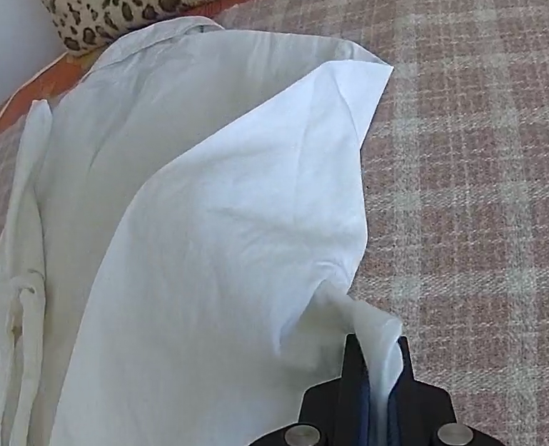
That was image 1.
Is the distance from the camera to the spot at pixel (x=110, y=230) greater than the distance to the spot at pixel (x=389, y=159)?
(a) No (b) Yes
b
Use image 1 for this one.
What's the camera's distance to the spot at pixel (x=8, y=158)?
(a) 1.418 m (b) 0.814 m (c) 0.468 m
c
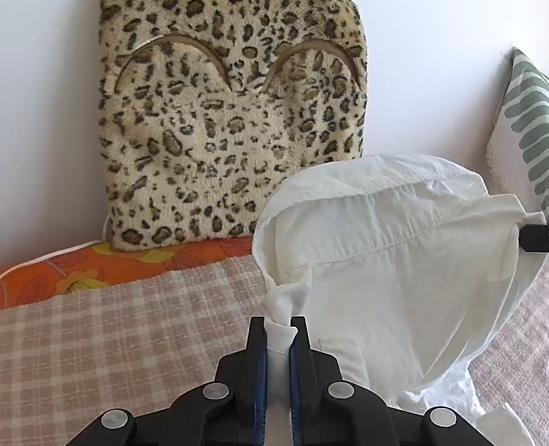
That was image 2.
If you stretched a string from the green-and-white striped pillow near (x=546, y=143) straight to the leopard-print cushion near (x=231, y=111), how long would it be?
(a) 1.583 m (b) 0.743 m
b
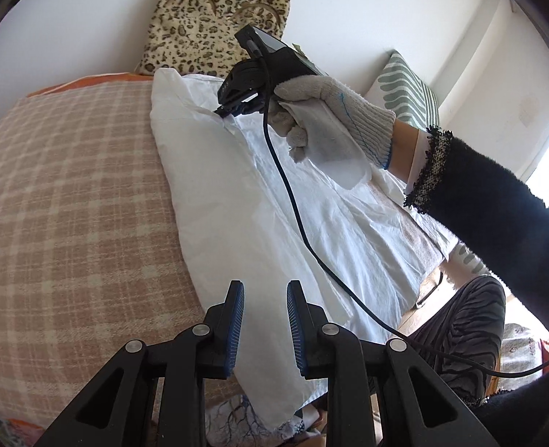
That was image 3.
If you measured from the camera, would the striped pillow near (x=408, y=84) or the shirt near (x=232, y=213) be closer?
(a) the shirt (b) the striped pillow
a
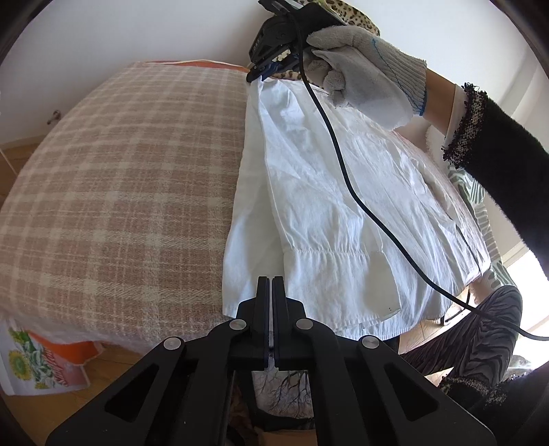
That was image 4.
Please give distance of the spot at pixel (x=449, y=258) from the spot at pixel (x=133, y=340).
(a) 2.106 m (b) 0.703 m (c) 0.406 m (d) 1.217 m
c
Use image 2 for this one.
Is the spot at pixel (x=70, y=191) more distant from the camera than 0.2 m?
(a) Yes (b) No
a
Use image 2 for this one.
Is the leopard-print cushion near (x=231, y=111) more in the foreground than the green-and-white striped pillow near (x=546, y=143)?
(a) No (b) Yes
b
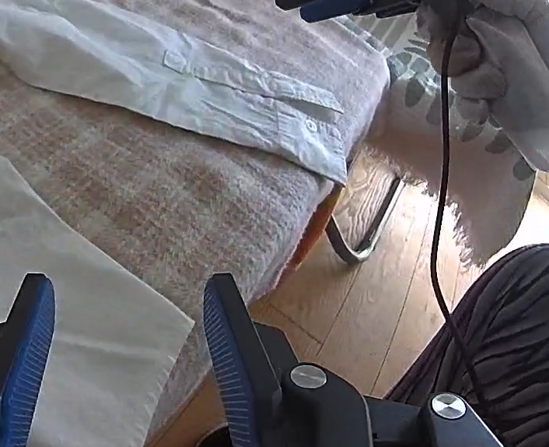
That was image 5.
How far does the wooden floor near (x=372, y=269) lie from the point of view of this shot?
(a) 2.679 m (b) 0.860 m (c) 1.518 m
b
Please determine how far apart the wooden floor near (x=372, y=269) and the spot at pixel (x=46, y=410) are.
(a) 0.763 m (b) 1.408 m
a
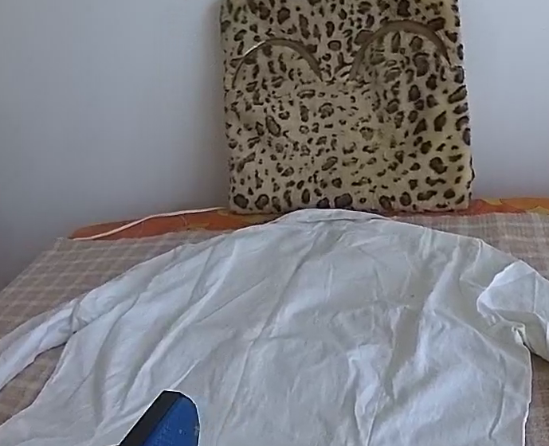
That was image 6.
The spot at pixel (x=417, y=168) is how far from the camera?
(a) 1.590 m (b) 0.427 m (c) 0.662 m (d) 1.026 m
c
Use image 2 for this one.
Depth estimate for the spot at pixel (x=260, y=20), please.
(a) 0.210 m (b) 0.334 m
b
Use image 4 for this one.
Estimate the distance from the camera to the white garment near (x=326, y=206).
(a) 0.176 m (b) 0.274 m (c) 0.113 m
a
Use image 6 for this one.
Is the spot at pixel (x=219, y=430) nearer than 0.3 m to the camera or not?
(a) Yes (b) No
b
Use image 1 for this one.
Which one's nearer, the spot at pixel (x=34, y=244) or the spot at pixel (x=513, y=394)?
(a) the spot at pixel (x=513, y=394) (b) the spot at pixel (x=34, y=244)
a
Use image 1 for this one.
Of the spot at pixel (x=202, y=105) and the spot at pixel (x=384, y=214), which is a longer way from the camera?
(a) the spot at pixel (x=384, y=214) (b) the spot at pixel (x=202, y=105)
b
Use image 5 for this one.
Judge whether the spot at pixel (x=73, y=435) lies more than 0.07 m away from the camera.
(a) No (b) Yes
b
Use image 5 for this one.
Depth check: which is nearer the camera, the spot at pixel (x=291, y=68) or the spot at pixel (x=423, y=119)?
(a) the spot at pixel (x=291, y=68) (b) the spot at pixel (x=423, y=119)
a
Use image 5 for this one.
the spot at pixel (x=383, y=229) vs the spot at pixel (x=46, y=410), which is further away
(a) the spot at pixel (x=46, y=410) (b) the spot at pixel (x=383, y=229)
b
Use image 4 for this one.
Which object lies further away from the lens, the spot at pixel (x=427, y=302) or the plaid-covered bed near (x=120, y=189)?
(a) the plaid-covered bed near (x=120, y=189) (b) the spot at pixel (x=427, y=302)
b
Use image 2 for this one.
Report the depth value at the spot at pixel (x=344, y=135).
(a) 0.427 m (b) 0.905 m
a
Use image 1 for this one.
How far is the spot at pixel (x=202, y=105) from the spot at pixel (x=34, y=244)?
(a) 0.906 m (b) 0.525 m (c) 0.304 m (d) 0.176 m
d
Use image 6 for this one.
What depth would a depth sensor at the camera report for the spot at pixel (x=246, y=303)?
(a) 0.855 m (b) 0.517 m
b
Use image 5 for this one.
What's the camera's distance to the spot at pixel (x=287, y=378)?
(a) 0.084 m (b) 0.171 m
a
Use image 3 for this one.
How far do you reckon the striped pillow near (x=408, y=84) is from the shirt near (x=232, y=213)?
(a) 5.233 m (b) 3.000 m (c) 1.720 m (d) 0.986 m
d
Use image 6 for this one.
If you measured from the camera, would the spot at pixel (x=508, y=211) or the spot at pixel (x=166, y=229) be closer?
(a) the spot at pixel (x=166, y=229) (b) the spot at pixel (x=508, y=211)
b
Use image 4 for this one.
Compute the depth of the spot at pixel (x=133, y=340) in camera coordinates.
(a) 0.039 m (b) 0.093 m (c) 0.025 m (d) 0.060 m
b
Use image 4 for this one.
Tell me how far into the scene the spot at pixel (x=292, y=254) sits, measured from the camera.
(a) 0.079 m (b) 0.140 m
b
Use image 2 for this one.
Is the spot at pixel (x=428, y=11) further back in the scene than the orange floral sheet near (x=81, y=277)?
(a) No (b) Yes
b
